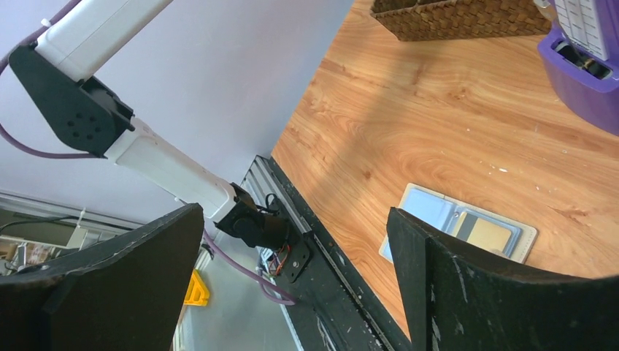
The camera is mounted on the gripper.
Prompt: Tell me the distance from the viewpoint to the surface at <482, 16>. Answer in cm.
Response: About 36.1 cm.

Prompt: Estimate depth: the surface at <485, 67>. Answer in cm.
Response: 38.7 cm.

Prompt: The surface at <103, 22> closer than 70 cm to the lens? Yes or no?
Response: Yes

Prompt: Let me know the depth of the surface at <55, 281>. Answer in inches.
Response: About 2.5 in from the camera.

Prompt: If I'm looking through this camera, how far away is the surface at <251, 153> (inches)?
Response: 33.2 in, roughly.

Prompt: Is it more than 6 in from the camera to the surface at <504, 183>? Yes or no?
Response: Yes

